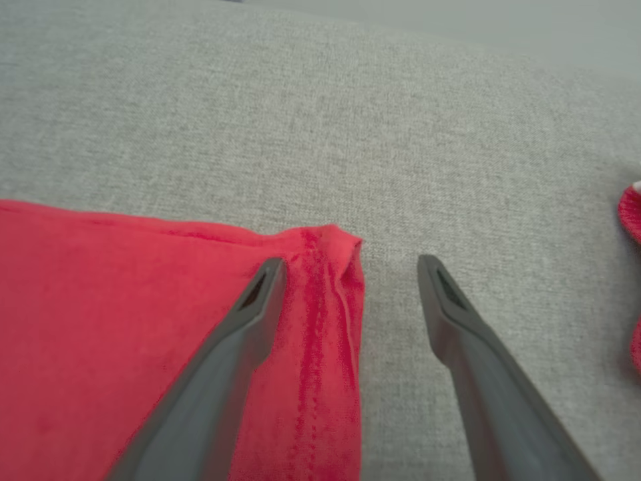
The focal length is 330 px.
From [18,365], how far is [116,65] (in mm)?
129

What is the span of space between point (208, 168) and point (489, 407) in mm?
116

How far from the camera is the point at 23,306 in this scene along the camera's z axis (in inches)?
3.74

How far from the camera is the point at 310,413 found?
89mm

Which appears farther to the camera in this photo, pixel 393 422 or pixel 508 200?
pixel 508 200

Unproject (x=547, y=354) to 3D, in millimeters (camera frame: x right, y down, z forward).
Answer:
(78, 39, 107)

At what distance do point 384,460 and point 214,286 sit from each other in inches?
2.77

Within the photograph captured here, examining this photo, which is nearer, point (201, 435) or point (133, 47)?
point (201, 435)

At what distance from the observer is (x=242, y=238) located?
0.11 meters

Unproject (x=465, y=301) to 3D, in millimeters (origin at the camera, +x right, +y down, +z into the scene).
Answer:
(37, 16, 83)

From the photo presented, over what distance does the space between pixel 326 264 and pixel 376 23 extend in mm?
168

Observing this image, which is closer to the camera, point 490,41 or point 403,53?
point 403,53

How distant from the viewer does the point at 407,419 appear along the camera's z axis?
0.10 meters

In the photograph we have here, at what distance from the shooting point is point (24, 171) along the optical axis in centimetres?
11.8

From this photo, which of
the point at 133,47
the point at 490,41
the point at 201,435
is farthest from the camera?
the point at 490,41

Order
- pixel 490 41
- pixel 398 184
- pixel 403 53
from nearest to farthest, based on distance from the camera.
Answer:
pixel 398 184 < pixel 403 53 < pixel 490 41

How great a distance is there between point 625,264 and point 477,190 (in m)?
0.07

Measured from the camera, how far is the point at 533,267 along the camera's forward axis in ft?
0.40

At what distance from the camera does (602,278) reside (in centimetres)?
12.3

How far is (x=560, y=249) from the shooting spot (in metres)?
0.13

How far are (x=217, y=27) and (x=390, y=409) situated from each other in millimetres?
198

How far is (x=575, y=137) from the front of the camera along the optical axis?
0.531 ft

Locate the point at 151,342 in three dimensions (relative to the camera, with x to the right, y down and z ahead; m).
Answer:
(-0.047, 0.029, 0.095)
